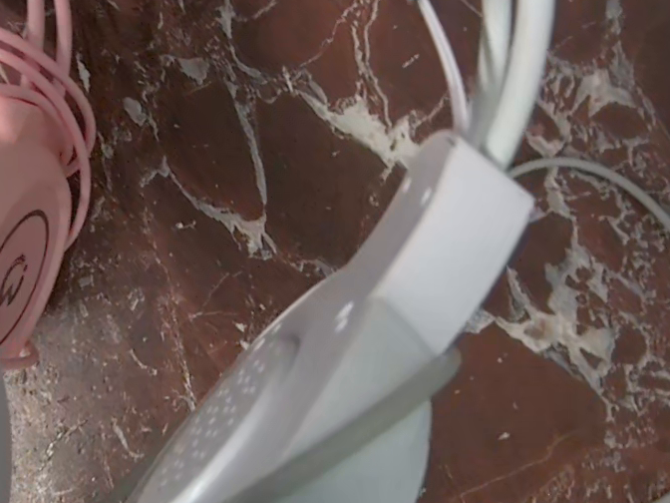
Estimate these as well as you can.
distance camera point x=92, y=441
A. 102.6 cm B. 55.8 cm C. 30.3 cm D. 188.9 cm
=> C
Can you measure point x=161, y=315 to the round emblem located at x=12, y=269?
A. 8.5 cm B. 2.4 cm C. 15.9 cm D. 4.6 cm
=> A
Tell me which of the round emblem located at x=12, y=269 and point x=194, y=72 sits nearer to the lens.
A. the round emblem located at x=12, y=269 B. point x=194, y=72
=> A
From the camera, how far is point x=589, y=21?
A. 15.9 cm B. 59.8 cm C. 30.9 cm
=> C
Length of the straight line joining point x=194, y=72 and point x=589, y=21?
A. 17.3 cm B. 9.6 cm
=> A
